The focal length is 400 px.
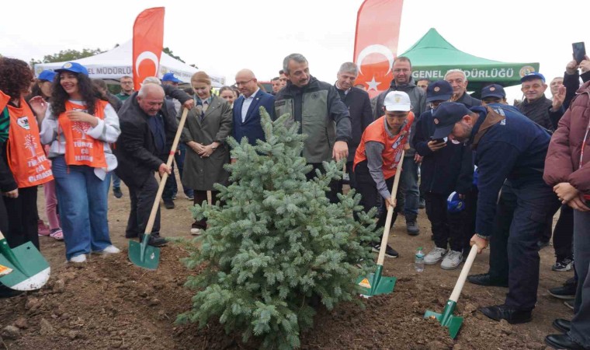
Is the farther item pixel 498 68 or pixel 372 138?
pixel 498 68

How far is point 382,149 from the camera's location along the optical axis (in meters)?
4.25

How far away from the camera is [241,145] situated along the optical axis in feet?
9.07

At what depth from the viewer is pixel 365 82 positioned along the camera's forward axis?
281 inches

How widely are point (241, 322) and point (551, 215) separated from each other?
2.68 metres

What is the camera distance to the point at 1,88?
3.41 metres

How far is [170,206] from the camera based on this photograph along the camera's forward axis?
6.99 metres

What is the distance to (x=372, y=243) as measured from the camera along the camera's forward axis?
16.6 ft

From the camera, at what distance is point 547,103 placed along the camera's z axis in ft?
17.0

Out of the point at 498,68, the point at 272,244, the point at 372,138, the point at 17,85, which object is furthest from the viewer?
the point at 498,68

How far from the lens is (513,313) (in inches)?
123

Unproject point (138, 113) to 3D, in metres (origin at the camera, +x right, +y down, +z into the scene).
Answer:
(-1.80, -0.70, 4.60)

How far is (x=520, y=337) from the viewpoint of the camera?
289 cm

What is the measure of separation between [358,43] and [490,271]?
485cm

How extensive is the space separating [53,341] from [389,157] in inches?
136

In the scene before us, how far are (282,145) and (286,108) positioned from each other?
196 cm

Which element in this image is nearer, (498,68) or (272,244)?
(272,244)

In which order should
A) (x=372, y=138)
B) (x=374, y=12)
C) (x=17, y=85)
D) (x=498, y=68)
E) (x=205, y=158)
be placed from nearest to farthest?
(x=17, y=85) → (x=372, y=138) → (x=205, y=158) → (x=374, y=12) → (x=498, y=68)

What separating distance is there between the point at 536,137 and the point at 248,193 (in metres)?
2.31

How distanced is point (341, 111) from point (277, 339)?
2.67 meters

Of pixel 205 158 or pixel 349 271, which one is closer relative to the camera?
pixel 349 271

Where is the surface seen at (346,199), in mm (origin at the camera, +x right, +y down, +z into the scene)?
(377, 178, 2924)

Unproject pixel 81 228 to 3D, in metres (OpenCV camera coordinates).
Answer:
(-2.18, 0.54, 4.09)
